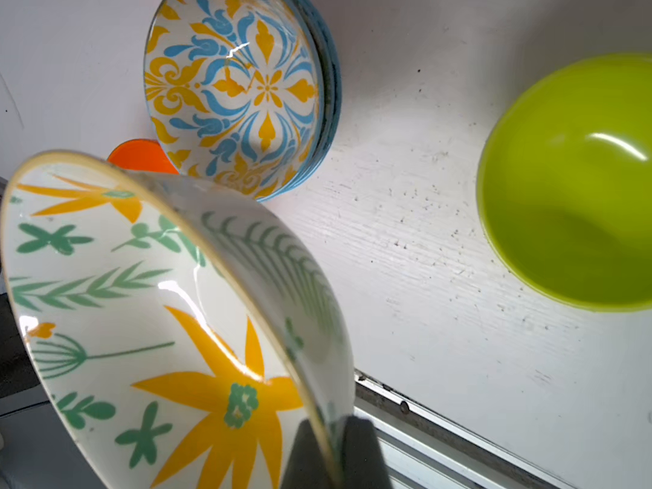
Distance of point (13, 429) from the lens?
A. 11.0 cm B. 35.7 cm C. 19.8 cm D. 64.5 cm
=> D. 64.5 cm
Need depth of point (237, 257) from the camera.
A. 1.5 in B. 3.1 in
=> B. 3.1 in
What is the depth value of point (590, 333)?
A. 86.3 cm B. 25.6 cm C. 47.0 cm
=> B. 25.6 cm
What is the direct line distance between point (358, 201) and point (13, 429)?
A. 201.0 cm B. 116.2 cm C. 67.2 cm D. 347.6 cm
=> C. 67.2 cm
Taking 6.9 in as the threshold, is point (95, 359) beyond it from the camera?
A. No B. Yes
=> A. No
